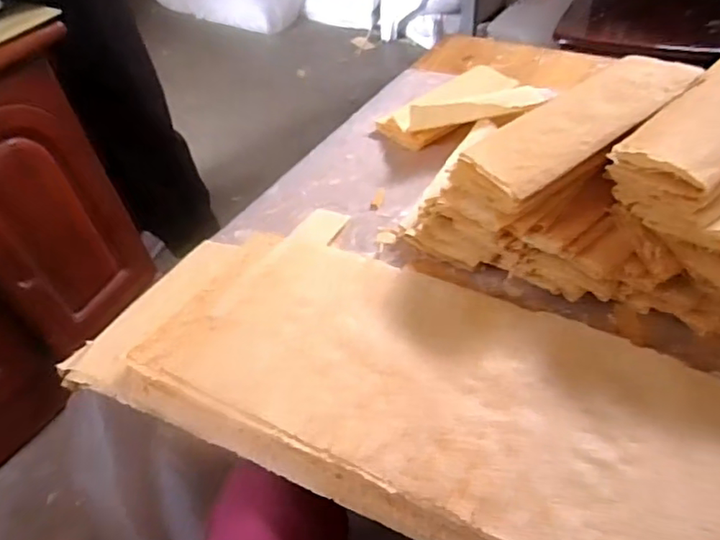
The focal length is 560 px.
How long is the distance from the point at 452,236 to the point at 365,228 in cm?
15.1

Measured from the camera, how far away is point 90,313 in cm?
122.0

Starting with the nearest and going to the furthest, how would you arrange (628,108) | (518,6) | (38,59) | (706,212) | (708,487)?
(708,487) < (706,212) < (628,108) < (38,59) < (518,6)

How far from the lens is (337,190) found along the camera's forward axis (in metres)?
0.913

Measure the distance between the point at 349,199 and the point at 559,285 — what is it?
359 millimetres

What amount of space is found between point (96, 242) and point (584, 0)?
1.455 m

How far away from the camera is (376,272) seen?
0.729 m

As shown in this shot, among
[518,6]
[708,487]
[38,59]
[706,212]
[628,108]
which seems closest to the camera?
[708,487]

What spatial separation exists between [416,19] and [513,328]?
2.049m

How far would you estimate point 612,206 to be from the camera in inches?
26.09

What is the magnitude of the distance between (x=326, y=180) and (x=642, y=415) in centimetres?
58.9

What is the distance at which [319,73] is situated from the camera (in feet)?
7.644

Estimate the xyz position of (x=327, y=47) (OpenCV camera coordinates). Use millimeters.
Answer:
(-130, -917, 2516)

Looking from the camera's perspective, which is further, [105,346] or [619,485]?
[105,346]

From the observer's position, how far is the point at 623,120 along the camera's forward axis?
0.637 m

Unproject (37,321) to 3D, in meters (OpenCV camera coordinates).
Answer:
(-0.628, 0.106, 1.116)

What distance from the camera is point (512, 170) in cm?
63.1

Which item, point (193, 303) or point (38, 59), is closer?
point (193, 303)

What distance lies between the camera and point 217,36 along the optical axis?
2602 mm

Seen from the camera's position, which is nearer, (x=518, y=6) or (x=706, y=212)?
(x=706, y=212)

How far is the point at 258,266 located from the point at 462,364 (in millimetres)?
309

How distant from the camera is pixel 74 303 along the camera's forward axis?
3.890 feet

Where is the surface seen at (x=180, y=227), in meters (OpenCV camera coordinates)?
(-0.448, -0.098, 1.458)
